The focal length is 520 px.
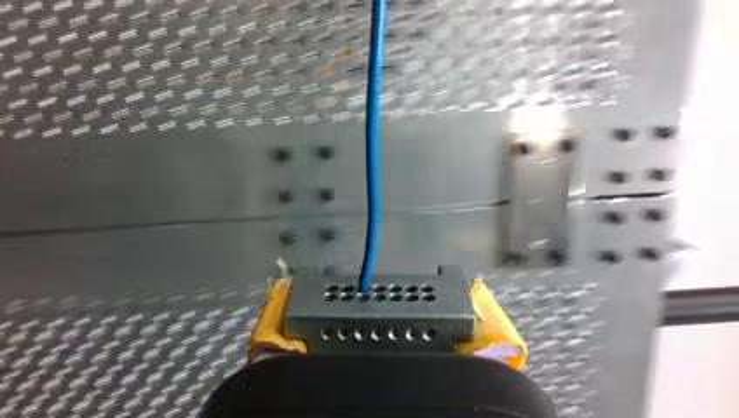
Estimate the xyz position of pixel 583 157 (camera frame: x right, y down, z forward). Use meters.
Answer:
(0.152, -0.047, 0.378)

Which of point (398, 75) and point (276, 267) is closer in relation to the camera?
point (398, 75)

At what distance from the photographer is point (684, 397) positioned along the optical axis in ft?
1.481

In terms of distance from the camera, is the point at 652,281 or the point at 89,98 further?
the point at 652,281

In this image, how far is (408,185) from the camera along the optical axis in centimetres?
38.0

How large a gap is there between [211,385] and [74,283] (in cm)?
12.8

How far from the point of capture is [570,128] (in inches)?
14.65

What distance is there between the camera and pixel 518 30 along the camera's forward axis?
1.166 feet

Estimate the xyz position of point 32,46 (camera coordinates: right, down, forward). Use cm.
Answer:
(-22.7, -11.9, 35.1)

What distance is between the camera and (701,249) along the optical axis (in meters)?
0.428

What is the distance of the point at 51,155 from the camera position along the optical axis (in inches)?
14.51

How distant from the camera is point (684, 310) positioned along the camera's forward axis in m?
0.441

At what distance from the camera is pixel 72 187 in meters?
0.374

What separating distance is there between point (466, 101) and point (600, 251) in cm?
15.2

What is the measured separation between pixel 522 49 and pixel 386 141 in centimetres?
11.1

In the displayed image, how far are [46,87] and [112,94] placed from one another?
0.146 feet
